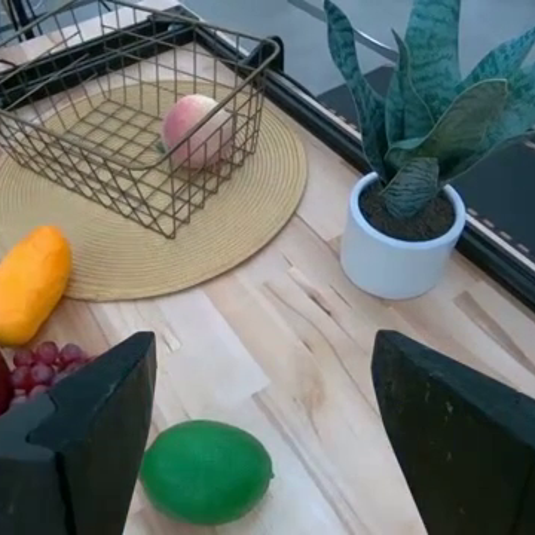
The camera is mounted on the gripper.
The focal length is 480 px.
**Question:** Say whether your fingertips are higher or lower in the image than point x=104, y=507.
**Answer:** higher

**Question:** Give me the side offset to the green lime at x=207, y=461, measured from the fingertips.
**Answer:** left: 1.8 centimetres

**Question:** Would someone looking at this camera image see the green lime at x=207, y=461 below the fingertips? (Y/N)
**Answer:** Y

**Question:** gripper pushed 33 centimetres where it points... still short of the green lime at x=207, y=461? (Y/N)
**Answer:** N

